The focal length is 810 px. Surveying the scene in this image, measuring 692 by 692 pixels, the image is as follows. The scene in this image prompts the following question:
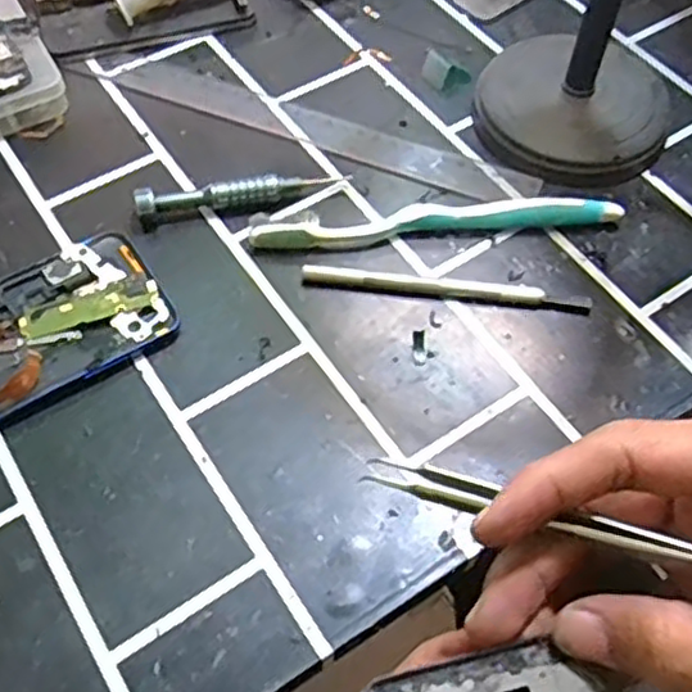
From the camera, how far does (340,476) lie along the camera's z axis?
34.4 centimetres

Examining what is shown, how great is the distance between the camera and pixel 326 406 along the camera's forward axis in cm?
36.4

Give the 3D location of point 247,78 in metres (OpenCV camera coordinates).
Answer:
(-0.058, -0.158, 0.478)

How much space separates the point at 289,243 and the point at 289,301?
0.031m

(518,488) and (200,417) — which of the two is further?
(200,417)

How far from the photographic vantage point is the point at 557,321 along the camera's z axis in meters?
0.387

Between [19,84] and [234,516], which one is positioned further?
[19,84]

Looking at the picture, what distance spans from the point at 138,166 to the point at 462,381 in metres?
0.215

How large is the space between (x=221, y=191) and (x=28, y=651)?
0.751 feet

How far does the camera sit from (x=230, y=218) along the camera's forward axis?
41.9 cm

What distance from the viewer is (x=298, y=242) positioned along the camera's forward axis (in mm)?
402

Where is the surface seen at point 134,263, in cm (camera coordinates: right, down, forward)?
(-10.5, -4.1, 40.0)

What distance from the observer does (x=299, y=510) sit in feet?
1.106

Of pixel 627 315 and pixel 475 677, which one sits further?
pixel 627 315

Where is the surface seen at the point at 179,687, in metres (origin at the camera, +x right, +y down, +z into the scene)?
(-0.062, 0.127, 0.302)

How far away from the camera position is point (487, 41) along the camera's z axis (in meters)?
0.496

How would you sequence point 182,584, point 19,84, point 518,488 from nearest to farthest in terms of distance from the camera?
point 518,488 < point 182,584 < point 19,84

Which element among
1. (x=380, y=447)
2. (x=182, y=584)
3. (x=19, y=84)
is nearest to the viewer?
(x=182, y=584)

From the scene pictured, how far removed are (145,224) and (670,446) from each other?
29.4 cm

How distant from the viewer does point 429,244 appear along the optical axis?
1.349 ft

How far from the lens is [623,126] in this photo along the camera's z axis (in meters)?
0.429

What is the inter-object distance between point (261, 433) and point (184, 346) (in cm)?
5.9

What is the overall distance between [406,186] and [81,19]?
23.4 centimetres
